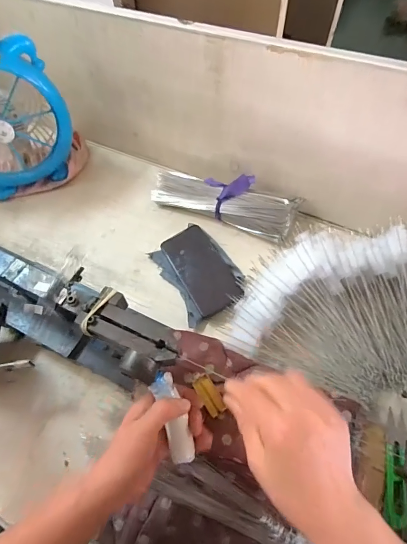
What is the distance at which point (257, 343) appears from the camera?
1.572ft

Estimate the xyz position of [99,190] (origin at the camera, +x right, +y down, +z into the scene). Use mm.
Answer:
(-213, -166, 693)

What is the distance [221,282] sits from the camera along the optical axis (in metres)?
0.540

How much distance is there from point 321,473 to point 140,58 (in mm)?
633

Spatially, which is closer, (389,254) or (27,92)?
(389,254)

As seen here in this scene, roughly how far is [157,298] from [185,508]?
289 mm

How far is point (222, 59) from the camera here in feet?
1.557

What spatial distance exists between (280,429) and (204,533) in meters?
0.245

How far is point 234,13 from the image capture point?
1408 mm

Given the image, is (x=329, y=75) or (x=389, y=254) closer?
(x=329, y=75)

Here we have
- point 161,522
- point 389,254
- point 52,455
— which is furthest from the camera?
point 389,254

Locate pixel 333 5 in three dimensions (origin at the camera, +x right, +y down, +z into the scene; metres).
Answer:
(0.739, -1.509, 1.928)

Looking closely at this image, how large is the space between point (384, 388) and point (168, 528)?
1.082ft

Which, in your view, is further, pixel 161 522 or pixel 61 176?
pixel 61 176

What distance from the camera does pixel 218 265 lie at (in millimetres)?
547

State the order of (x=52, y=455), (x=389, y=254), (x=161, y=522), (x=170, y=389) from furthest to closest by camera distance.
1. (x=389, y=254)
2. (x=52, y=455)
3. (x=161, y=522)
4. (x=170, y=389)

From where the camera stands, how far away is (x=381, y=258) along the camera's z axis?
1.642 ft

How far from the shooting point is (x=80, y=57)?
2.003 feet

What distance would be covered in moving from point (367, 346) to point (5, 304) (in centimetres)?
52.8

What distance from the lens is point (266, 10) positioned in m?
1.372

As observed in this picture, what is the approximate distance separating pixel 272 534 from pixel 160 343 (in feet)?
0.835

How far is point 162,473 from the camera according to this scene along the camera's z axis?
0.421 metres

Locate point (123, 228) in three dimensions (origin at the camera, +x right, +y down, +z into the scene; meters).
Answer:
(-0.152, -0.082, 0.643)
